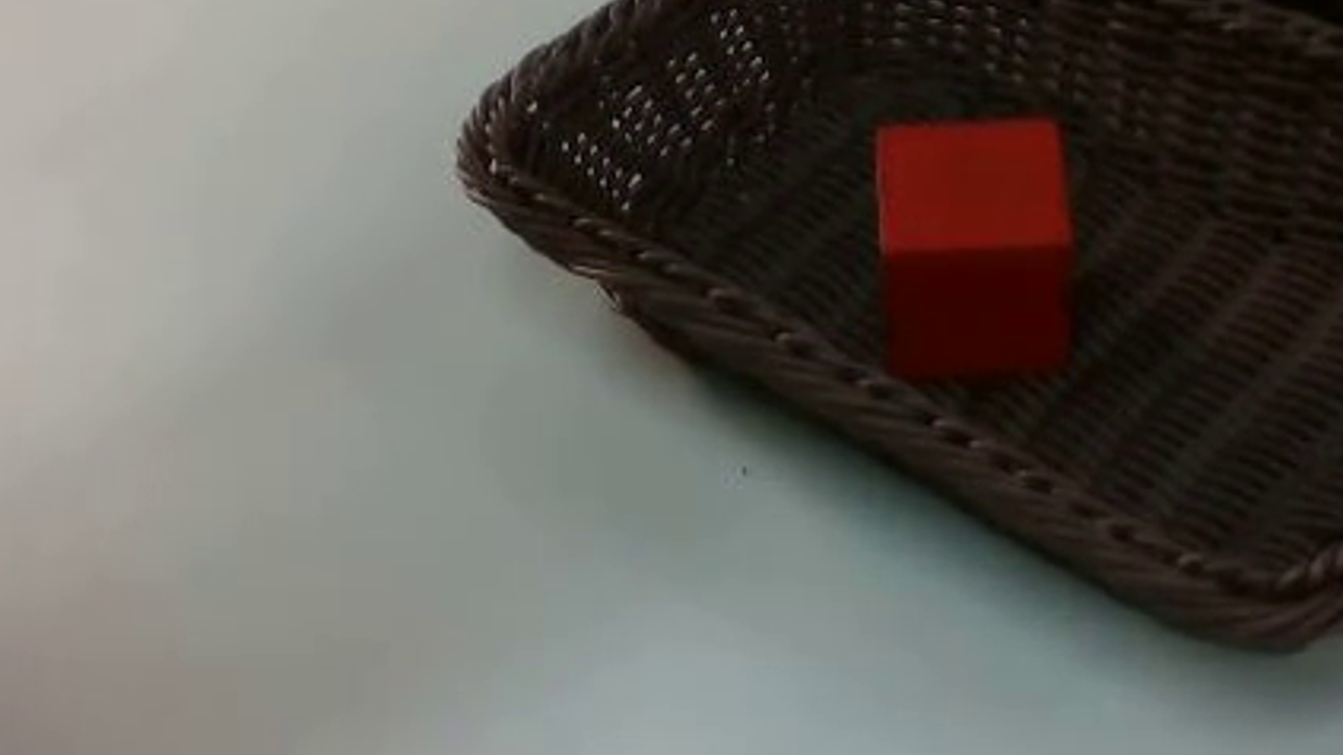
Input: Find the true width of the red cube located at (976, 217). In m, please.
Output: I'd estimate 0.048 m.
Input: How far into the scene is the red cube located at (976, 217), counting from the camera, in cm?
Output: I'd estimate 50.0 cm.
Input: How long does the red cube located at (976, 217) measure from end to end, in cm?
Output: My estimate is 6.7 cm.
